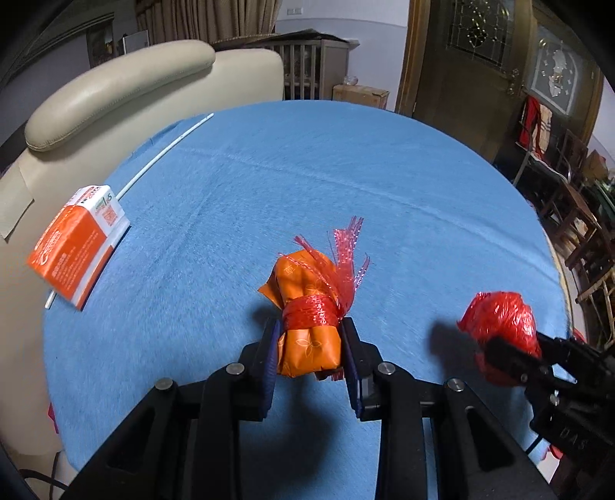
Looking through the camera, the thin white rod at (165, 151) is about 14.3 inches away.
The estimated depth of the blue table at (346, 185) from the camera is 11.2 inches.
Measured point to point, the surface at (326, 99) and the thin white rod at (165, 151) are 73.9 inches apart.
